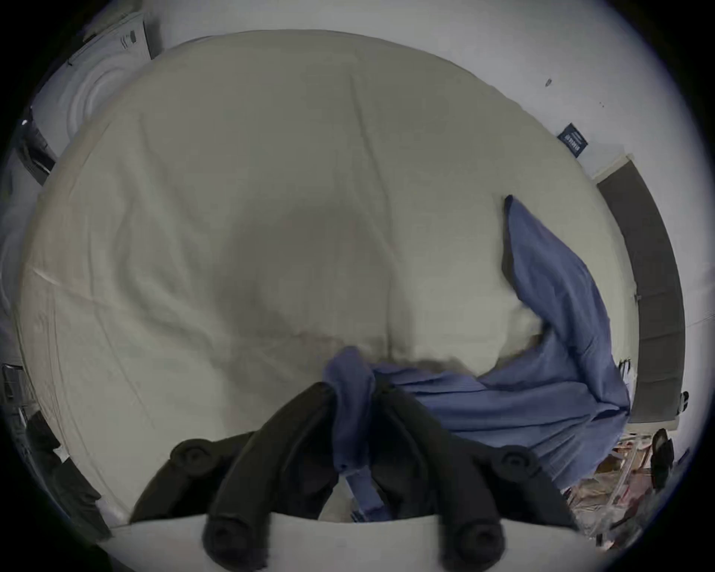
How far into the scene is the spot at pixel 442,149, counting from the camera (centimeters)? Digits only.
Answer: 16.8
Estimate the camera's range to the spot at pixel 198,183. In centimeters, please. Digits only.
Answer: 11.1
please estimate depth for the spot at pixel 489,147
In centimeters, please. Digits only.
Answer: 19.9
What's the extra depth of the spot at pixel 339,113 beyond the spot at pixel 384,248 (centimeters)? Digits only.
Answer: 2.4
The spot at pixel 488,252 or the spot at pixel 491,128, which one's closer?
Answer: spot at pixel 488,252
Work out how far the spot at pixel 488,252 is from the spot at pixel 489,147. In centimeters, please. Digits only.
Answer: 17.1
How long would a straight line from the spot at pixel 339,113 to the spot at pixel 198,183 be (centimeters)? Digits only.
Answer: 13.7
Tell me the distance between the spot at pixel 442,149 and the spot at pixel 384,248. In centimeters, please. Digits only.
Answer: 13.4
